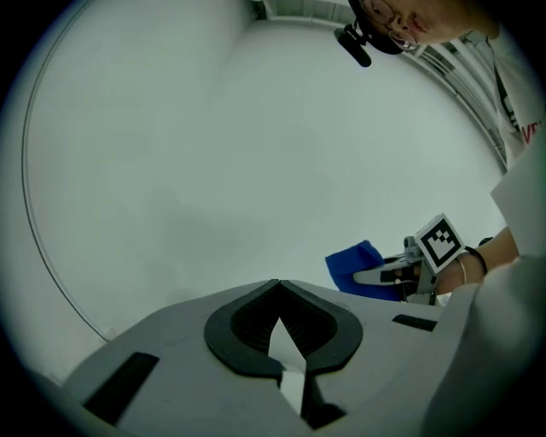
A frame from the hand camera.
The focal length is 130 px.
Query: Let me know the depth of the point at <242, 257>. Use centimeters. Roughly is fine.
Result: about 69 cm
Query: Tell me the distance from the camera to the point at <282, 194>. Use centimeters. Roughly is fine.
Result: about 63 cm
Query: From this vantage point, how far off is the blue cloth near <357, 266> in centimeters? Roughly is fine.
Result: about 20 cm
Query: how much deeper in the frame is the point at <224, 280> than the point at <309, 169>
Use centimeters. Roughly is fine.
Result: about 11 cm
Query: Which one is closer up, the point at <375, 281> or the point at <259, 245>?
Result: the point at <375, 281>
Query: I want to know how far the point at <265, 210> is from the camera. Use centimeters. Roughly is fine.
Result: about 65 cm
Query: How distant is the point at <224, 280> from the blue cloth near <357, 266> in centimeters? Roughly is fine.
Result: about 75 cm
